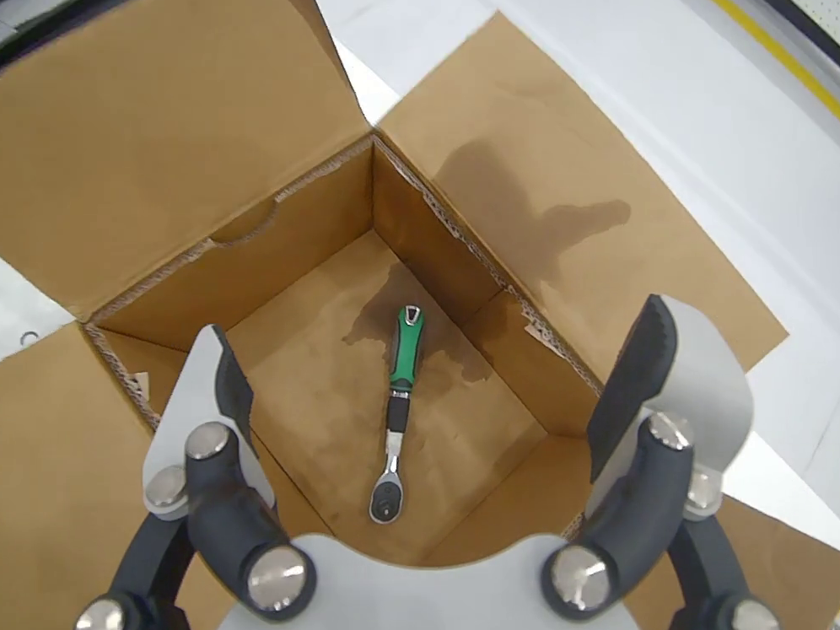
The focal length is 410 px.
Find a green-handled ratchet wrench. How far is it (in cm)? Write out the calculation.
Pixel: (395, 417)
Edges: (383, 523), (415, 304)
Span in the image = √((415 - 383)² + (523 - 304)²) = 221 px
Real span ≈ 19.5 cm
Distance = focal length × real span / span in the image = 410 × 19.5 / 221 = 36.2 cm
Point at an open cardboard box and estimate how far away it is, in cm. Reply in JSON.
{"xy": [132, 116], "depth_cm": 21.4}
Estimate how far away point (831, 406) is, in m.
1.225
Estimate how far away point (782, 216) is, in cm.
136.7
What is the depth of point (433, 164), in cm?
28.4
